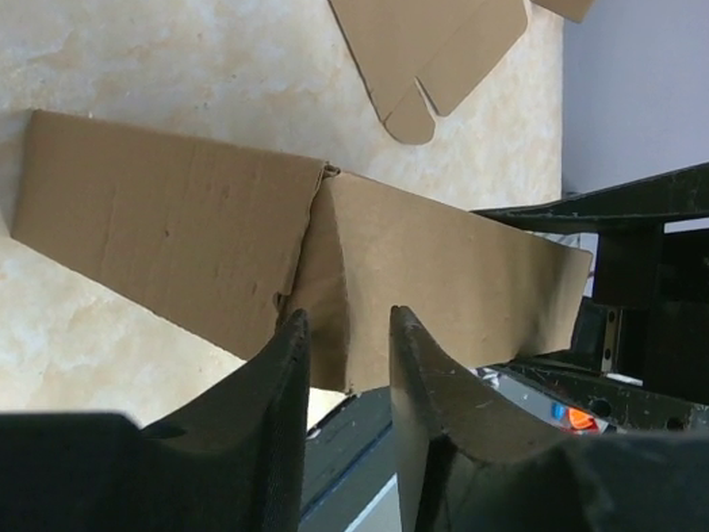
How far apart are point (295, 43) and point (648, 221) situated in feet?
0.816

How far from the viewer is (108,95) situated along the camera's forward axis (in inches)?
11.53

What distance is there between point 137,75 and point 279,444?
0.888 feet

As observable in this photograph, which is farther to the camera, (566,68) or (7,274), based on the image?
(566,68)

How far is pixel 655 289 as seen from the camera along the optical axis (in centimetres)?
26.1

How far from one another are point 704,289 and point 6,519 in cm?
27.5

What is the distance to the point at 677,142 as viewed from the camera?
30.38 inches

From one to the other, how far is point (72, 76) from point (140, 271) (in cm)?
14.4

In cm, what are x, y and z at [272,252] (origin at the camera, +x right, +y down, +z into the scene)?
(-2.1, -0.4, 15.0)

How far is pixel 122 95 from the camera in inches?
11.74

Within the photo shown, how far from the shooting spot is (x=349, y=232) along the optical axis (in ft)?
0.493

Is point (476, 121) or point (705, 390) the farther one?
point (476, 121)

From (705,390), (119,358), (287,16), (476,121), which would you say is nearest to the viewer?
(705,390)

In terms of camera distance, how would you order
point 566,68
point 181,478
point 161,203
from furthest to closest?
point 566,68
point 161,203
point 181,478

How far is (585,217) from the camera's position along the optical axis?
269 mm

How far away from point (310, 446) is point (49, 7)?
13.94 inches

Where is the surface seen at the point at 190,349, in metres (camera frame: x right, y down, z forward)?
(-0.102, 0.052, 0.364)

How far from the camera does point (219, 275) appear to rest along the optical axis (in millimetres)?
162

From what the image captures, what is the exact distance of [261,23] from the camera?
360mm

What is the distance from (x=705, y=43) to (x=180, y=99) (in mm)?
674

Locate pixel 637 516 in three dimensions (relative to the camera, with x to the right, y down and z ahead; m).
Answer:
(0.015, 0.013, 0.031)

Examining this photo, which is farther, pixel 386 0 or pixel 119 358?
pixel 386 0

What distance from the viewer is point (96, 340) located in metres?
0.314
